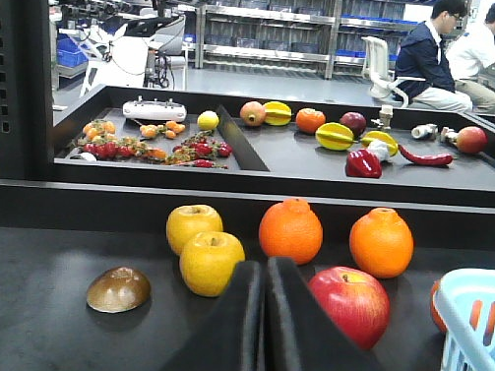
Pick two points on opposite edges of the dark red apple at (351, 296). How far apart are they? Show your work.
Physical span ≈ 8.7 cm
Endpoints: (327, 270), (383, 332)
Span in pixels = √((383 - 327)² + (332 - 270)²) = 84 px
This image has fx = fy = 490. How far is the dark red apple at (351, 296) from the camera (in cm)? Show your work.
Distance from the camera = focal length · physical span / span in pixels = 490 · 8.7 / 84 = 50.8 cm
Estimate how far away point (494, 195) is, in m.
0.916
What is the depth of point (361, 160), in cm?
105.3
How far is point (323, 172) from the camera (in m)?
1.124
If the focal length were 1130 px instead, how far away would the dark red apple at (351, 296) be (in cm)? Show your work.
Distance from the camera = focal length · physical span / span in pixels = 1130 · 8.7 / 84 = 117.0 cm
